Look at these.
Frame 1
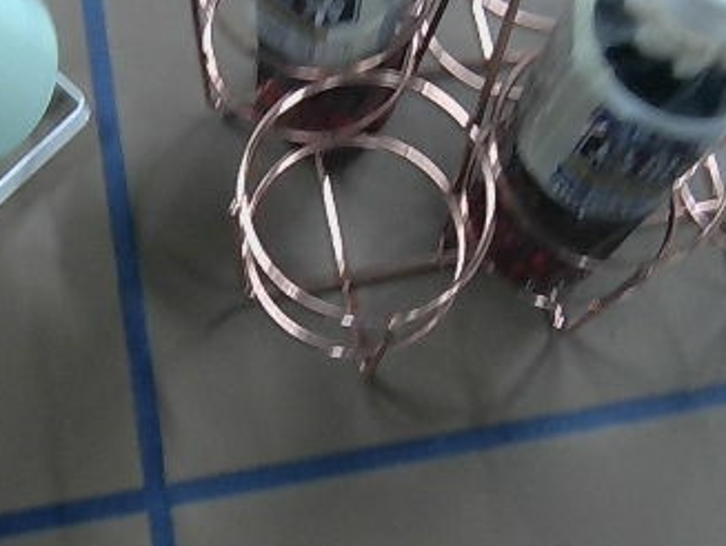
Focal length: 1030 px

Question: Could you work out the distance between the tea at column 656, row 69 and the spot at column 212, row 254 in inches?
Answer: 8.9

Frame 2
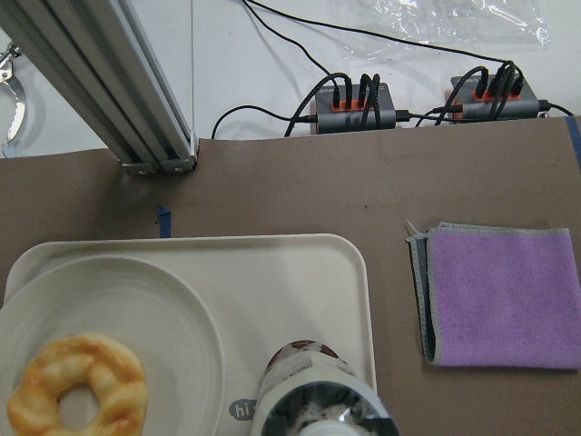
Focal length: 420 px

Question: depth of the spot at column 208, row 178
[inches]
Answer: 15.6

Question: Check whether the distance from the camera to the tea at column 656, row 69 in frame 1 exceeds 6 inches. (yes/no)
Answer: Yes

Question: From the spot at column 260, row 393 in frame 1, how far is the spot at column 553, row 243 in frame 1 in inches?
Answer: 5.5

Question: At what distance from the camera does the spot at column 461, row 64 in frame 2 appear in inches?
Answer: 21.9

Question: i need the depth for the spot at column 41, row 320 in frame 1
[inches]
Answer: 17.3

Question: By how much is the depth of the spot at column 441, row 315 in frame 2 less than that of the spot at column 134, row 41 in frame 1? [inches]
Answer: 5.0

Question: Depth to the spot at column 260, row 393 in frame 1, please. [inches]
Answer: 17.3

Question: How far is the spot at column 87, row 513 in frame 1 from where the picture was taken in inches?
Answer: 16.6

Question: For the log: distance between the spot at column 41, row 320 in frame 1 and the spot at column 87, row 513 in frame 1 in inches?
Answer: 3.3

